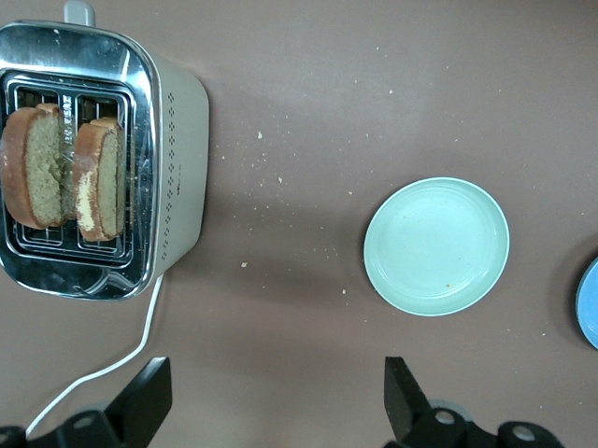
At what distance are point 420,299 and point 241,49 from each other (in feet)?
1.380

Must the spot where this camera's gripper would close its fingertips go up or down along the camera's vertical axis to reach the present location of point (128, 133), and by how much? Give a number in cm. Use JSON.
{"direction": "up", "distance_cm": 14.3}

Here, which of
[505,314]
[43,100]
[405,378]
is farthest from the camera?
[505,314]

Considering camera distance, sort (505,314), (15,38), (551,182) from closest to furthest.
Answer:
(15,38) → (551,182) → (505,314)

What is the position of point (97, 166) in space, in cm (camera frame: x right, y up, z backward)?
(-15.6, 4.7, -27.5)

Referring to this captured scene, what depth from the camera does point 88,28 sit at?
0.962 ft

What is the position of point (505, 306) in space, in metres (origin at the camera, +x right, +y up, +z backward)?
(0.302, -0.117, -0.536)

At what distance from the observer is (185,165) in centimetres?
39.4

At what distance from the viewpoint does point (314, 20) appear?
1.483 feet

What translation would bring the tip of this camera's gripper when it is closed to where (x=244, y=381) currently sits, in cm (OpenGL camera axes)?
(-8.1, -18.1, -40.8)

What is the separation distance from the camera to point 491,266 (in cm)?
51.0

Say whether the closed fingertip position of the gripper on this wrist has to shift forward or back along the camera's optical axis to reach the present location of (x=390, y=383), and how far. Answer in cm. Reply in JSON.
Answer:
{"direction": "back", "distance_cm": 2.3}

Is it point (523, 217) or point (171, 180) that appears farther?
point (523, 217)

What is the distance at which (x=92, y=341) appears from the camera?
0.560 meters

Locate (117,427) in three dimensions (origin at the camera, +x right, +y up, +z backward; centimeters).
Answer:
(-5.7, -6.1, -11.0)

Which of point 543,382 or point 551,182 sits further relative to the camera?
point 543,382

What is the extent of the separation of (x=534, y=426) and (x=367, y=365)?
1.626 feet

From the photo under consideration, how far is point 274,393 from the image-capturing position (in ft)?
1.893

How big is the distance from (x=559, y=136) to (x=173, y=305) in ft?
1.937

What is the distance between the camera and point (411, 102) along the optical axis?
1.547ft

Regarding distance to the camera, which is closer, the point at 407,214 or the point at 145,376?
the point at 145,376

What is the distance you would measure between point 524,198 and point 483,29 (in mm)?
228

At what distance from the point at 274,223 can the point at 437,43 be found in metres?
0.316

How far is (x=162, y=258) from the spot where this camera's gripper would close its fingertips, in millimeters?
244

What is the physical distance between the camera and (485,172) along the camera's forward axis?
1.609 feet

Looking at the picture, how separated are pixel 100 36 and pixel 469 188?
445 mm

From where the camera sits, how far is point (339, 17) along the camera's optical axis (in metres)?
0.451
